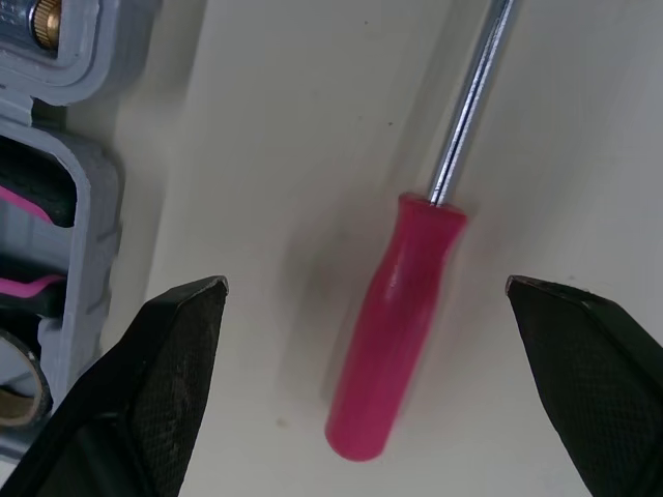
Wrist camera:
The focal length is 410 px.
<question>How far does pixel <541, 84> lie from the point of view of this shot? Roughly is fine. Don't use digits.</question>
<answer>ten centimetres</answer>
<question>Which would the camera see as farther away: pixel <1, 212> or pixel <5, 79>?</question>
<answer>pixel <1, 212></answer>
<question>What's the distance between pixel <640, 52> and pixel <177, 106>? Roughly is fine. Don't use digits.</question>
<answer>twelve centimetres</answer>
